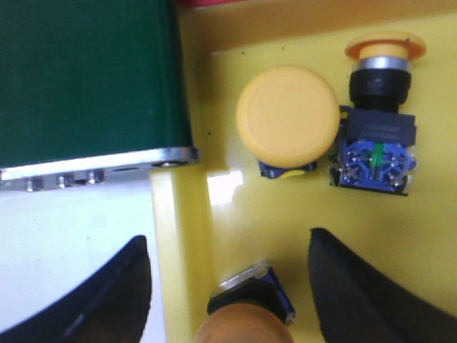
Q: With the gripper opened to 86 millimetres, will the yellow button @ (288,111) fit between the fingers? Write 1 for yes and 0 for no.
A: 1
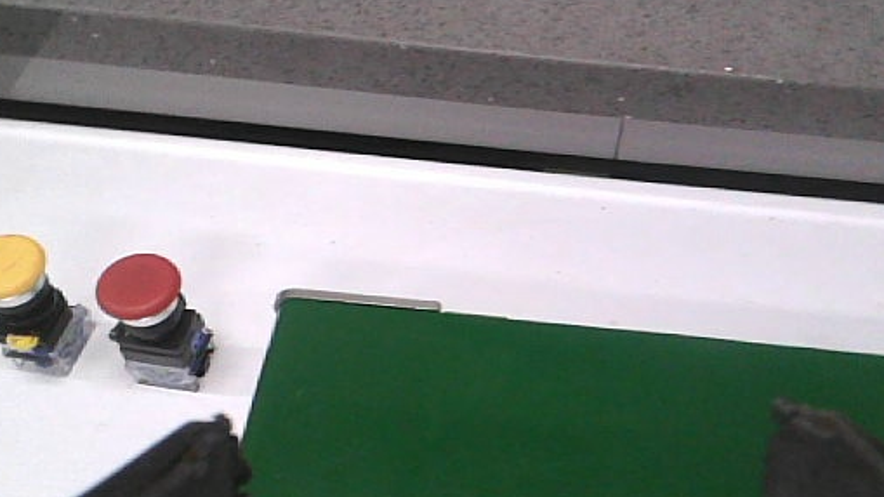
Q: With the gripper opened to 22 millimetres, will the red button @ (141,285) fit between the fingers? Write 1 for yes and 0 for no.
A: 0
